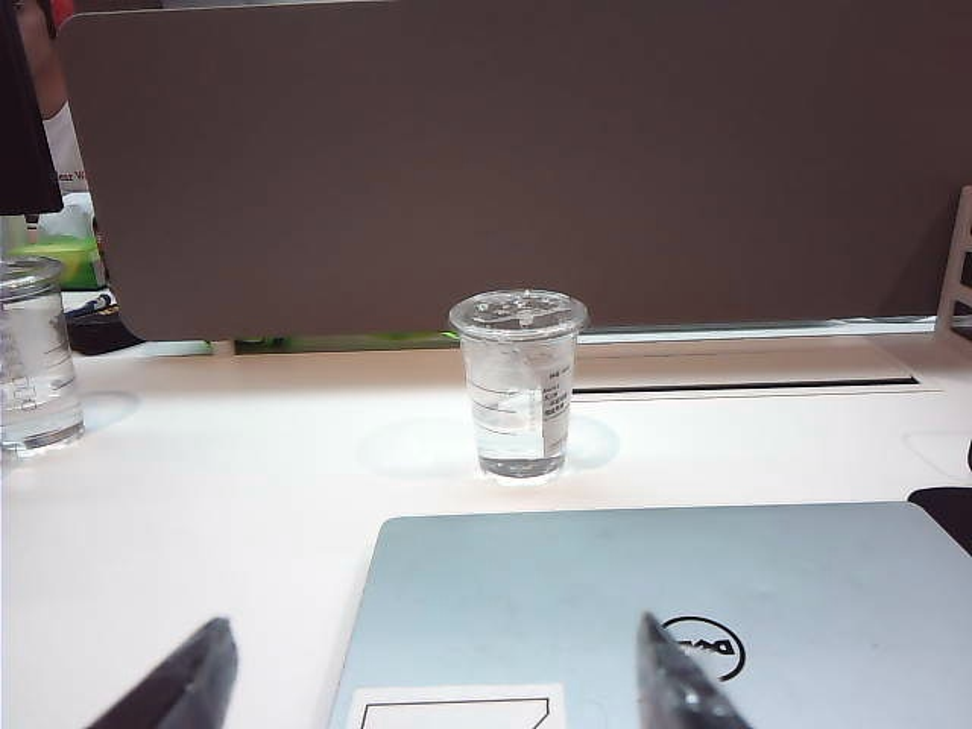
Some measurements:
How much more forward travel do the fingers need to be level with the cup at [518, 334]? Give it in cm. The cup at [518, 334]: 33.5 centimetres.
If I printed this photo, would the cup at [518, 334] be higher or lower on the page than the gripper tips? In the photo, the cup at [518, 334] appears higher than the gripper tips.
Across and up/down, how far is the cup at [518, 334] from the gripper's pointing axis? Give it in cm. To center the cup at [518, 334] on the tool axis, the gripper moves 1.9 centimetres to the right and 11.9 centimetres down.
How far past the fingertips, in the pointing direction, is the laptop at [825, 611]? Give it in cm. 17.5 centimetres from the fingertips.
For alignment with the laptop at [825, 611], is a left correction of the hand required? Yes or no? No
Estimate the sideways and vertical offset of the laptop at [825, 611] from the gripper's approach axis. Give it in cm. The gripper should go 16.7 centimetres to the right and 18.9 centimetres down.
